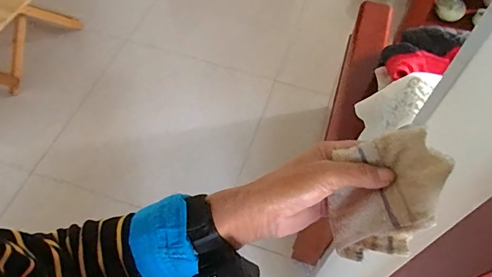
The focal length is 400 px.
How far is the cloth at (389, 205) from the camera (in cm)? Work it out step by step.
Endpoints: (397, 128), (397, 255)
Actual size ~ 11.0 cm
Size in pixels = 255 - 128 = 127 px
Distance from the camera = focal length * actual size / size in pixels = 400 * 11.0 / 127 = 34.6 cm
